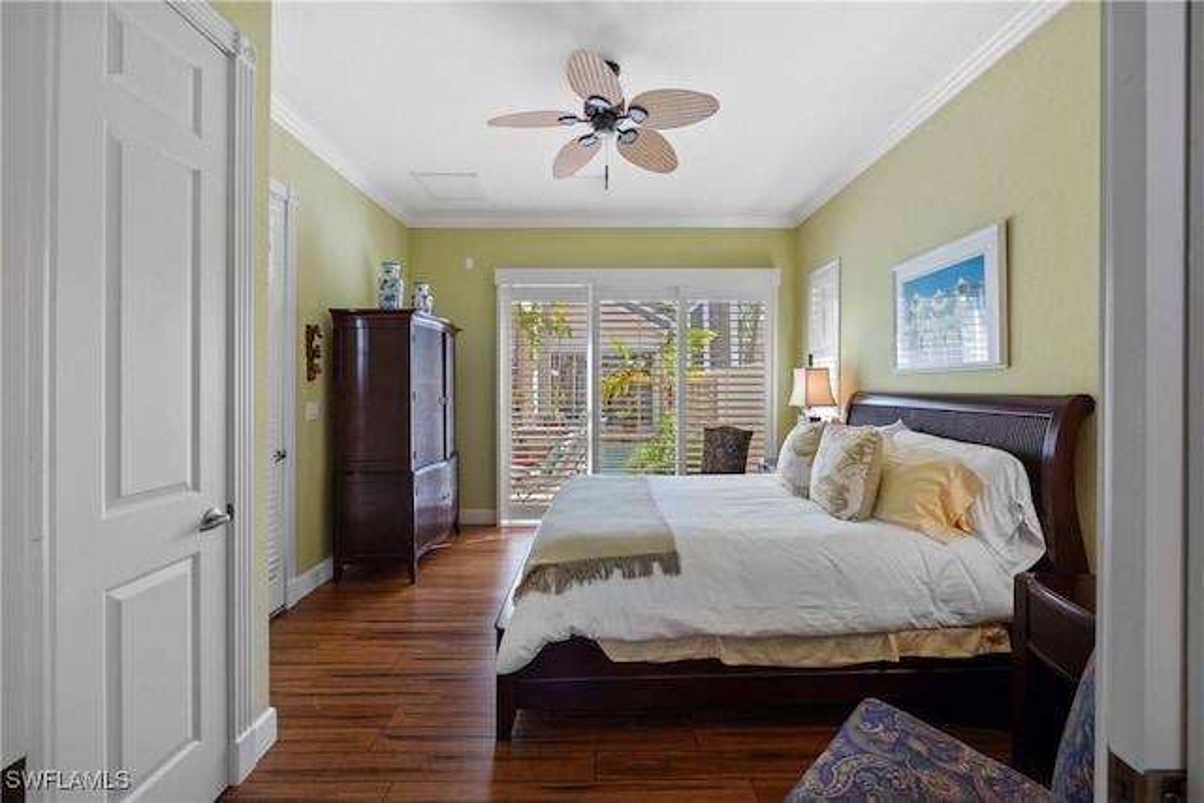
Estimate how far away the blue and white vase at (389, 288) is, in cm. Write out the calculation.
Edge pixels: (390, 261), (390, 309)
Actual span ≈ 33.7 cm
Span in pixels = 309 − 261 = 48 px
Focal length ≈ 600 px
Depth = focal length × actual span ÷ span in pixels = 600 × 33.7 ÷ 48 = 421.2 cm
